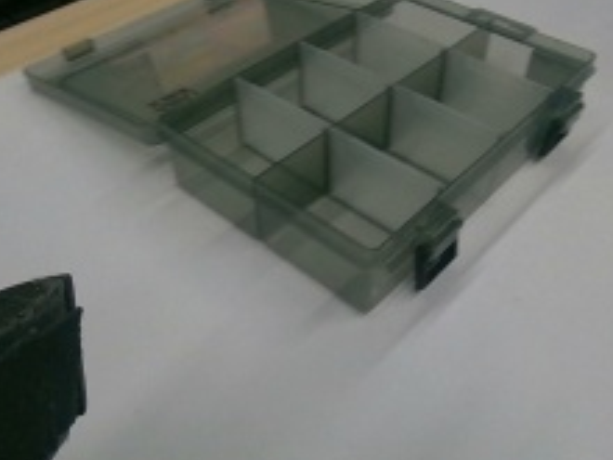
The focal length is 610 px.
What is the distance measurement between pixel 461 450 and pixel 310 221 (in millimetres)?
103

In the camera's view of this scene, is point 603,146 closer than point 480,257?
No

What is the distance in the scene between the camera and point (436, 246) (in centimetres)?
25.0

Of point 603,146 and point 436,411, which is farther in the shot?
point 603,146

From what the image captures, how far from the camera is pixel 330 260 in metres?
0.253

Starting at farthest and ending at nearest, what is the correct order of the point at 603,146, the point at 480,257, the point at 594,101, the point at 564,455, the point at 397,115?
the point at 594,101
the point at 603,146
the point at 397,115
the point at 480,257
the point at 564,455

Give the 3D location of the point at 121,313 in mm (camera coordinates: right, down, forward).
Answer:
(-79, 36, 261)

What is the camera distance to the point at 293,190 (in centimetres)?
28.3

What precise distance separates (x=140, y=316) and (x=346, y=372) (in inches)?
3.61

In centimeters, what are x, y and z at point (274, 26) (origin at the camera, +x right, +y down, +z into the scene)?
(-2.2, -13.9, 42.1)

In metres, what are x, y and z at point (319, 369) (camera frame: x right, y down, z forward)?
(0.005, 0.056, 0.241)

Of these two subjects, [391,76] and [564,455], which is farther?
[391,76]

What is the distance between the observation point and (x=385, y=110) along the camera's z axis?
311 millimetres

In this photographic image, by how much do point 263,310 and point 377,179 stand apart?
0.078 metres

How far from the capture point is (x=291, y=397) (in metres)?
0.232

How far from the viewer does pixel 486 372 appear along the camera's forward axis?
0.783ft

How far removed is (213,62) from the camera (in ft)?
1.285

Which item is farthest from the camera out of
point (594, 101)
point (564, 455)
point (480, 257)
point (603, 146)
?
point (594, 101)

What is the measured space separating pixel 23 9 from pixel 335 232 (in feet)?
6.673

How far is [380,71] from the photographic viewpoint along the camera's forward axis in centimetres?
37.0

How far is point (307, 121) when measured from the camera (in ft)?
0.951

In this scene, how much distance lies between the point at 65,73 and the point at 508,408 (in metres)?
0.322

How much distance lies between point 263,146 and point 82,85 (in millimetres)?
132
